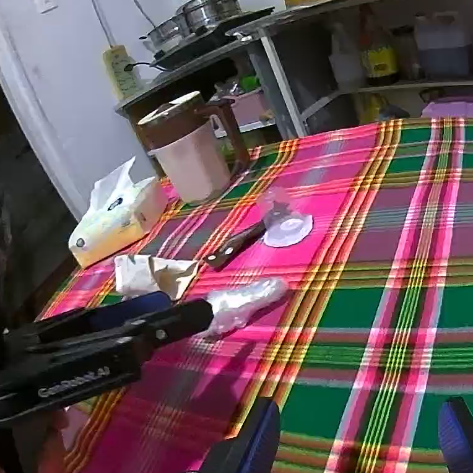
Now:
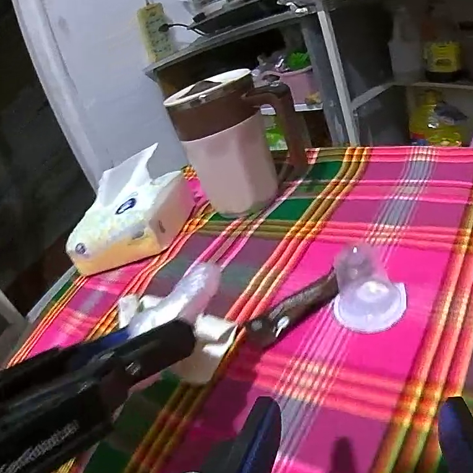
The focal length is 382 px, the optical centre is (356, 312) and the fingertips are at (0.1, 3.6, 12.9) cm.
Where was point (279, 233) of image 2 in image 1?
[231, 206]
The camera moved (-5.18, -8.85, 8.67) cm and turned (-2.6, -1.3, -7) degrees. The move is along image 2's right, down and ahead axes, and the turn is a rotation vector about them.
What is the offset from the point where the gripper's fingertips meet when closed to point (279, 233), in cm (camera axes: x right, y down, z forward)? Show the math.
In image 1: (231, 206)
Lens distortion: too large to triangulate
Estimated depth ~ 32.3 cm
Right of the camera ~ -6.7 cm
Down from the camera ~ -6.9 cm
From the fingertips = (right, down, depth) - fingertips = (-6.7, -6.9, 32.3) - (0.1, 3.6, 12.9) = (-6.8, -10.5, 19.4) cm
Between the fingers? no
